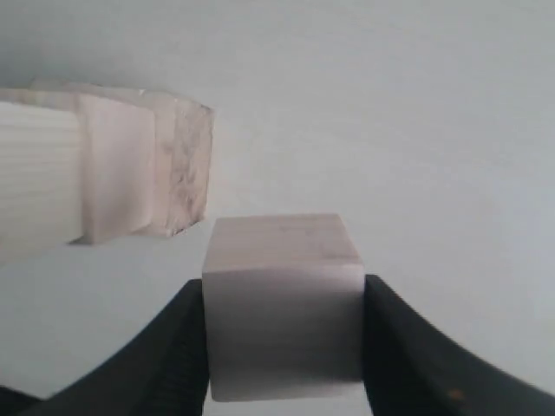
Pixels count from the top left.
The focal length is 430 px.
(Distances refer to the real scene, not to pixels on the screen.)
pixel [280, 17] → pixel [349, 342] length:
23.4 cm
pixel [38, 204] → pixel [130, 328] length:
20.8 cm
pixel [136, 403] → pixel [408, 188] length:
25.2 cm
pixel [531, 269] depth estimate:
28.9 cm
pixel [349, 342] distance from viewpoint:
11.1 cm
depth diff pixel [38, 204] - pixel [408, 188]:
-15.0 cm
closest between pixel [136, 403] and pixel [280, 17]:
pixel [136, 403]
